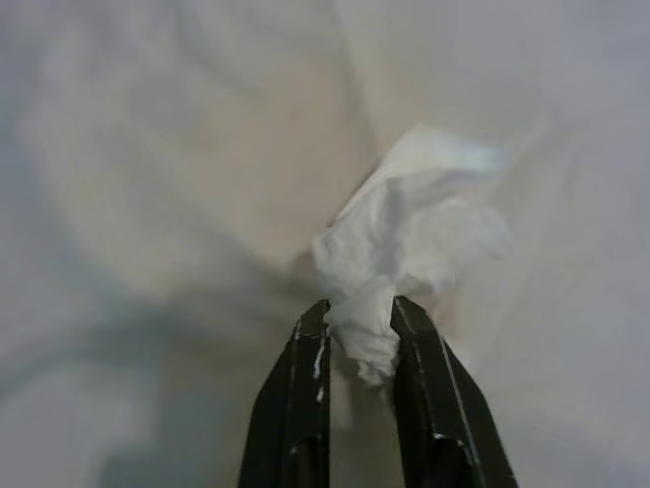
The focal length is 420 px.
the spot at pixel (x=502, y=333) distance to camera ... 10 cm
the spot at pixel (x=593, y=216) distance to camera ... 12 cm
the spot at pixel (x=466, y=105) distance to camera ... 14 cm
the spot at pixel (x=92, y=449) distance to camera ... 12 cm
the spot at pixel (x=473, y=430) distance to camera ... 7 cm
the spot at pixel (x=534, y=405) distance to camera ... 10 cm
